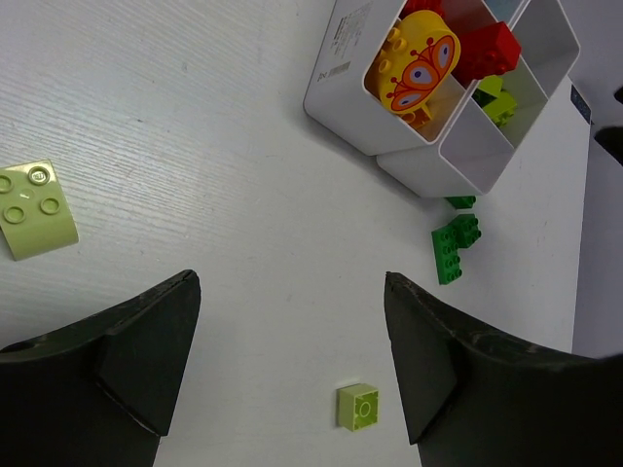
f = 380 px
Estimate, in the real 3D scene, the distance from the surface at x=201, y=254 to the surface at x=578, y=217. A rough figure will do.
Answer: 0.75 m
need distance the surface at x=69, y=195 to the surface at x=612, y=197
A rough figure will do.
Answer: 0.92 m
Work out which of the surface at x=503, y=151 and the surface at x=612, y=197 is closer to the camera.
Answer: the surface at x=503, y=151
How far do you reckon the surface at x=86, y=239 is from the surface at x=277, y=168? A rough figure will do.
Answer: 0.15 m
Estimate the camera's range to the surface at x=69, y=195. A rough figure will do.
Answer: 0.22 m
Estimate how far from the lens the surface at x=86, y=239 is. A rough figure will do.
Answer: 0.23 m
Please identify which of the surface at x=277, y=168 and the surface at x=578, y=217 is nearest the camera.
Answer: the surface at x=277, y=168
